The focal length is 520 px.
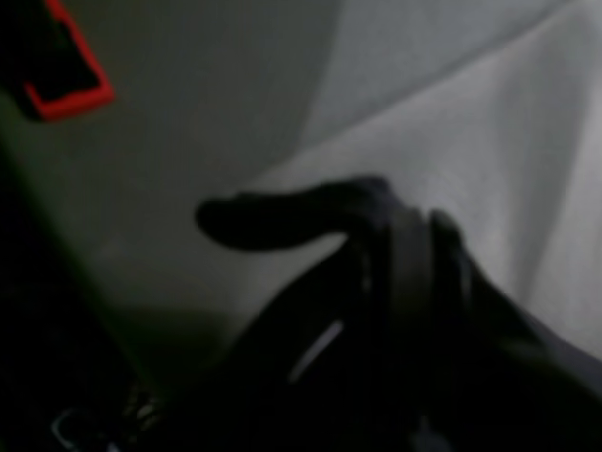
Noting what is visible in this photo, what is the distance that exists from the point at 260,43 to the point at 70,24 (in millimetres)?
78

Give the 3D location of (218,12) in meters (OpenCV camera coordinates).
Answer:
(-0.036, -0.098, 0.263)

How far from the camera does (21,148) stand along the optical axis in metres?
0.227

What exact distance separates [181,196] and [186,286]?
3.9 centimetres

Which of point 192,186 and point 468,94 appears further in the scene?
point 468,94

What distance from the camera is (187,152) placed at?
241 millimetres

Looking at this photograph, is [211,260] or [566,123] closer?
[211,260]

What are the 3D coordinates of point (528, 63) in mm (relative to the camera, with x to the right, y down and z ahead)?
(134, -96, 297)

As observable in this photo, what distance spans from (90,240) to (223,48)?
0.106 metres

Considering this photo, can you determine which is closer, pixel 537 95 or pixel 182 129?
pixel 182 129

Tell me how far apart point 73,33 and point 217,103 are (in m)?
0.060

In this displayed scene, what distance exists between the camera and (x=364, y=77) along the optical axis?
0.271 m

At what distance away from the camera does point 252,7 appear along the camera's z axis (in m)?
0.268

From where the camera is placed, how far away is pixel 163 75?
0.816ft

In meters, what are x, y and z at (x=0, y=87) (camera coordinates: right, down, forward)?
(-0.115, -0.053, 0.232)

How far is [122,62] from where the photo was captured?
0.246 meters

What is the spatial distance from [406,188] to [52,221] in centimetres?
15.3

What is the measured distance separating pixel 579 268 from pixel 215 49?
21.7 centimetres

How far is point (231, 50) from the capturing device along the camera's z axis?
0.850 ft

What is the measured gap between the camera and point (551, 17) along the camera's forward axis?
31.1 cm

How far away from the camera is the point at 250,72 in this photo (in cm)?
25.8
